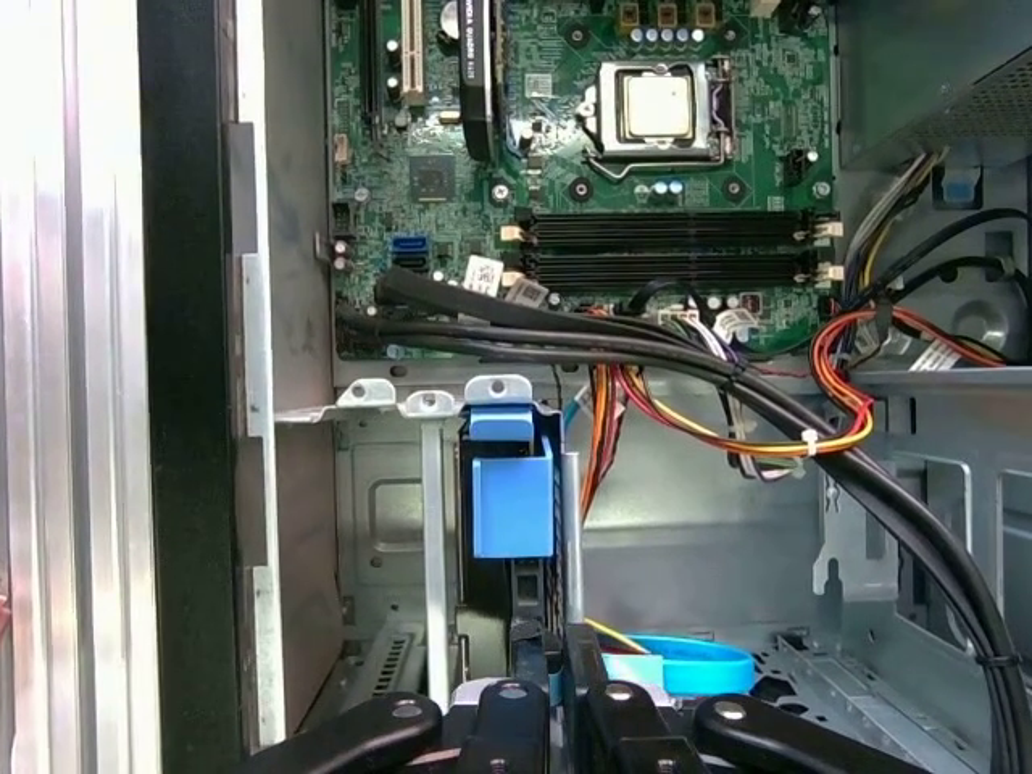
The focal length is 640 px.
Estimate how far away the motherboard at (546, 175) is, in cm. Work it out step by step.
Physical size ≈ 24.4 cm
Edges: (331, 175), (832, 175)
Size in the image = 832 - 331 = 501 px
Depth = focal length × physical size / size in the image = 640 × 24.4 / 501 = 31.2 cm
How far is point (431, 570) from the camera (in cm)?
17.0
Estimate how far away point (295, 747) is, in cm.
9.6
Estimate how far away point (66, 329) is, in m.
0.315
